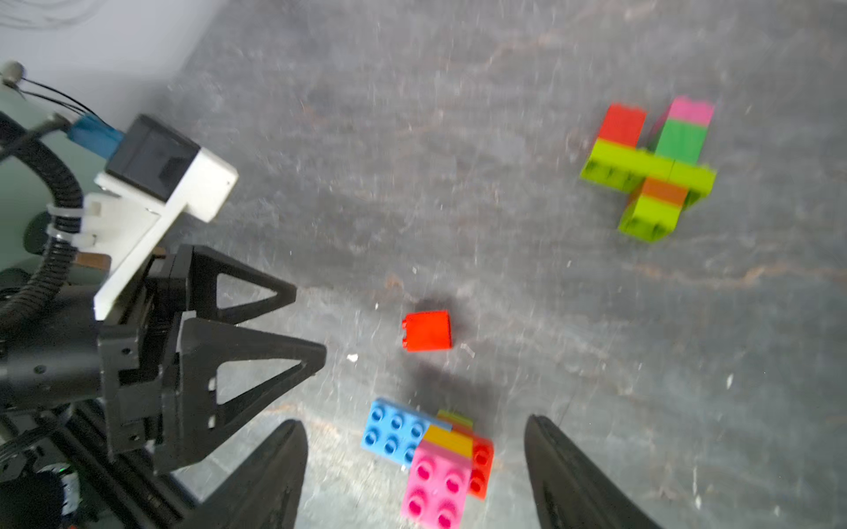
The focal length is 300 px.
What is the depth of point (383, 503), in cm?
26.5
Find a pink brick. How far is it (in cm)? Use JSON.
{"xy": [439, 476], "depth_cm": 15.8}
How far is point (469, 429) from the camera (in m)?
0.237
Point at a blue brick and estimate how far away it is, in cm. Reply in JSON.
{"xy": [395, 428], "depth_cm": 22.2}
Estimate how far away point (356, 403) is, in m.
0.291
